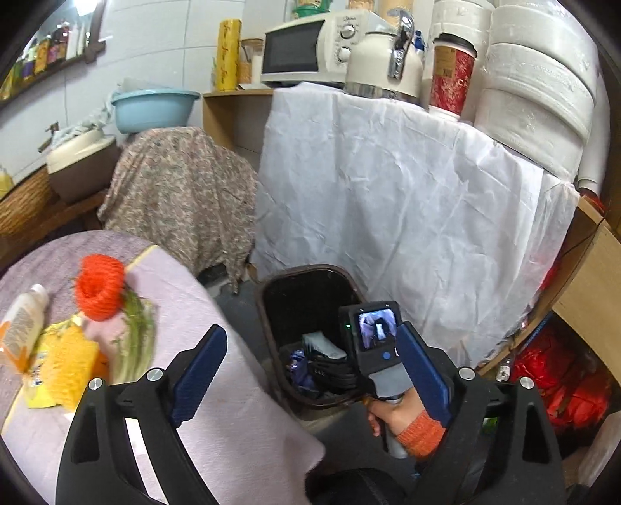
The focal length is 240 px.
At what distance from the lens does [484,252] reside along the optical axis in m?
0.306

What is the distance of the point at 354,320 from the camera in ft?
0.882

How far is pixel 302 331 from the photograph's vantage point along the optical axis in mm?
675

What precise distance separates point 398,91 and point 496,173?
249 mm

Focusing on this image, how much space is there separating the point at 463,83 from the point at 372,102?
188 mm

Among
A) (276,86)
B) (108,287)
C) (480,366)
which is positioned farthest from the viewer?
(276,86)

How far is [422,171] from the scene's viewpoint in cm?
35.2

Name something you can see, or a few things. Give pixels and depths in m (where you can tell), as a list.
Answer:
- orange mesh net (99, 289)
- pale bottle (25, 319)
- lilac-covered table (241, 408): 0.169 m
- yellow packet (40, 396)

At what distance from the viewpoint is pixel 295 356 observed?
603 millimetres

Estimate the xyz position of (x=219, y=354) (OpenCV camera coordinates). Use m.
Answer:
(-0.044, 0.045, 0.102)

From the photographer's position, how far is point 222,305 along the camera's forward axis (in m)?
1.051

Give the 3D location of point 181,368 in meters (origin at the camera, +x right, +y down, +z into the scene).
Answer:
(-0.049, 0.041, 0.074)

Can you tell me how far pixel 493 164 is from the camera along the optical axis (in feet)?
0.847

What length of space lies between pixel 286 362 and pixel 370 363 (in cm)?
43.9

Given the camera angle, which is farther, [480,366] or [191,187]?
[191,187]

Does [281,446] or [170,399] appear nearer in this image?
[170,399]

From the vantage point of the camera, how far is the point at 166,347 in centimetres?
19.9

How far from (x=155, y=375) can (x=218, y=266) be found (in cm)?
99.5
